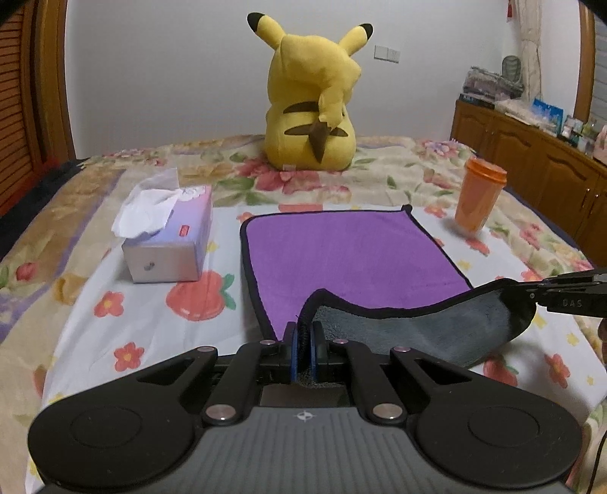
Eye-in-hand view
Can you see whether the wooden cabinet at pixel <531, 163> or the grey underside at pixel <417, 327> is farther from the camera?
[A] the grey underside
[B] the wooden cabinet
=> B
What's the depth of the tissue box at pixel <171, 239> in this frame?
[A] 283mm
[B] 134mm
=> A
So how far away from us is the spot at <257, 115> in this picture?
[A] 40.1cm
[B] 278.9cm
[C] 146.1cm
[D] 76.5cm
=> C
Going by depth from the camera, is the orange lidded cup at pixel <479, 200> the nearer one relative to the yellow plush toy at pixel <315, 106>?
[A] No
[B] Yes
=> B
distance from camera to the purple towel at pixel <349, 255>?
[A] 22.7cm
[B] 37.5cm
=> B
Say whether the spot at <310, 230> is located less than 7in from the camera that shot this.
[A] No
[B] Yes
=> A
